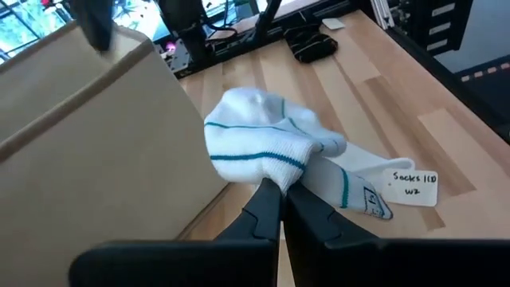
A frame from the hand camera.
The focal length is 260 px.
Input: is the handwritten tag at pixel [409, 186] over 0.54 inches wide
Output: Yes.
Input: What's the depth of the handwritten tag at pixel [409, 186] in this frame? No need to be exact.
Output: I'd say 25 centimetres.
